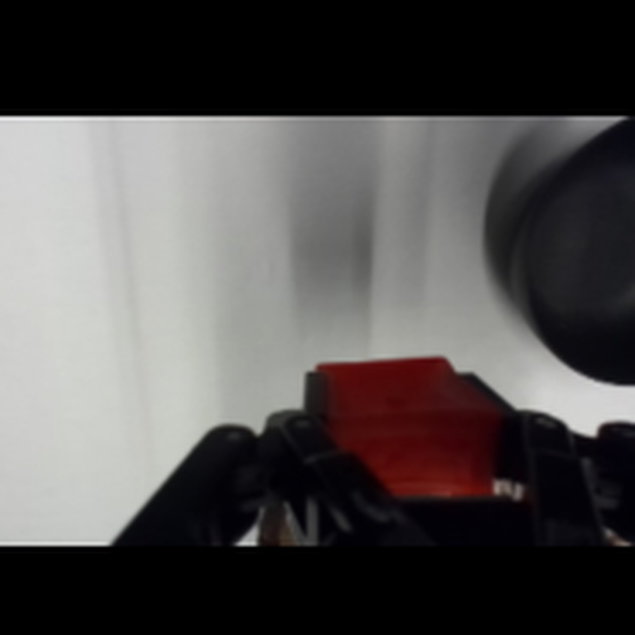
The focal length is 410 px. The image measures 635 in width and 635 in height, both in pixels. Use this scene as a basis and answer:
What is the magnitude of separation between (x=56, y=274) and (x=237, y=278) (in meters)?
0.133

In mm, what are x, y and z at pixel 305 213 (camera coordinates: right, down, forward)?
(-9, -76, 305)

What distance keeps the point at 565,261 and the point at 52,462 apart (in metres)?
0.440

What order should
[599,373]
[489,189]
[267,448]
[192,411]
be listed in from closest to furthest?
[267,448]
[599,373]
[489,189]
[192,411]

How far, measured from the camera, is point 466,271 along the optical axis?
1.039 feet

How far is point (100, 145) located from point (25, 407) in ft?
0.699

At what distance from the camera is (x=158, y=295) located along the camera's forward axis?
31.5 cm

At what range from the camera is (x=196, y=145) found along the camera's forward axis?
29.5 centimetres

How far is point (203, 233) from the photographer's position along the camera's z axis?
30.7 centimetres

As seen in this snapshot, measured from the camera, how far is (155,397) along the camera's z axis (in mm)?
331

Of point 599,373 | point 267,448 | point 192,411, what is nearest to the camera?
point 267,448

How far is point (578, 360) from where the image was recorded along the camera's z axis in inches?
11.22

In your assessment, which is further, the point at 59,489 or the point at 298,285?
the point at 59,489

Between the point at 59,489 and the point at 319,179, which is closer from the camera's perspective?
the point at 319,179

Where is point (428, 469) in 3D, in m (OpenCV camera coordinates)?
(0.033, 0.045, 0.120)

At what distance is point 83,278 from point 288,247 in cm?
15.4

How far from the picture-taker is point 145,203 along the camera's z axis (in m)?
0.302

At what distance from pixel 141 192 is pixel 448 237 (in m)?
0.226

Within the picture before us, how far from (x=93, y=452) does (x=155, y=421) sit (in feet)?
0.195

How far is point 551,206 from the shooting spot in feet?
0.997

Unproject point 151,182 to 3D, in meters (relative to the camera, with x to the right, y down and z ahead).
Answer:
(-0.117, -0.096, 0.299)

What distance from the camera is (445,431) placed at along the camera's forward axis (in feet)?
0.390

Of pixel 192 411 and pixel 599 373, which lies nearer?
pixel 599 373
